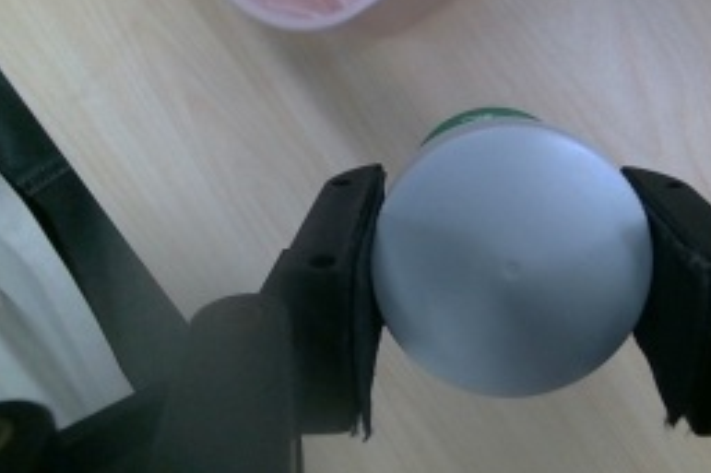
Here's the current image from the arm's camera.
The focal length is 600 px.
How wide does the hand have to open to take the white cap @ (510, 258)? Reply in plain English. That'd be about 40 millimeters.
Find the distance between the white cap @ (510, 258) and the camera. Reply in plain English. Looks like 83 millimeters.
